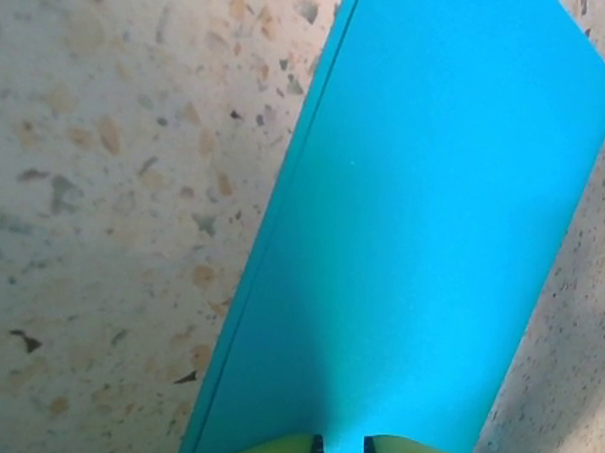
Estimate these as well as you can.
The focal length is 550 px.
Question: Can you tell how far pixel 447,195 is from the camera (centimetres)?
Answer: Roughly 10.4 centimetres.

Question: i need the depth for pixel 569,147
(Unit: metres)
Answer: Depth: 0.138 metres.

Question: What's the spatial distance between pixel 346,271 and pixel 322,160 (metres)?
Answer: About 0.020 metres, straight-line.

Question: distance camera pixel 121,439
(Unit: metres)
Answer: Estimated at 0.067 metres.

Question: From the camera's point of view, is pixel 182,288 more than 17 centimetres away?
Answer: No.

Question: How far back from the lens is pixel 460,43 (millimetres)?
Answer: Looks like 94 millimetres.

